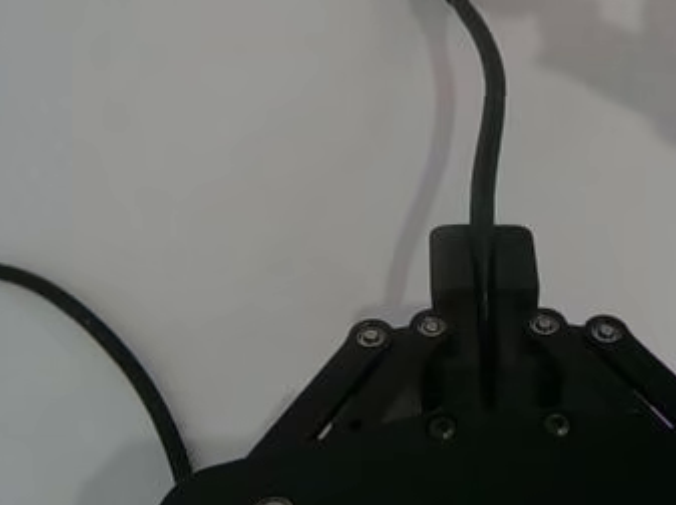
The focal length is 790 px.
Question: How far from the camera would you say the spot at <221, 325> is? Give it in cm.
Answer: 21.6

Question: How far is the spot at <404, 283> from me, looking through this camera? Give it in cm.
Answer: 21.1

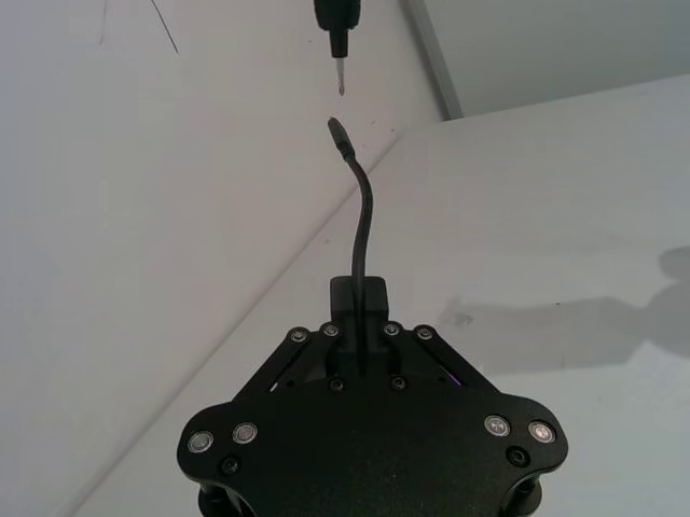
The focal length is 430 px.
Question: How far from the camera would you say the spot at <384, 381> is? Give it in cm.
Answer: 11.3

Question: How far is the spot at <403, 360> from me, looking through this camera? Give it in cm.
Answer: 13.5

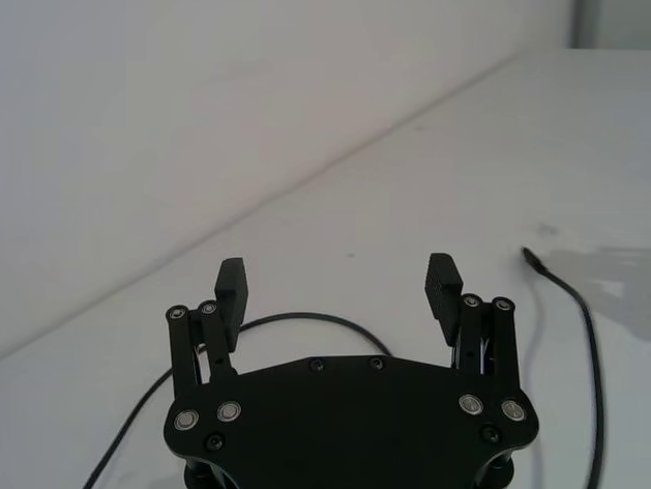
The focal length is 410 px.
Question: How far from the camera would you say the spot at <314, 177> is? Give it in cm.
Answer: 56.0

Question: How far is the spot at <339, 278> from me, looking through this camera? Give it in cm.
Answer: 39.4

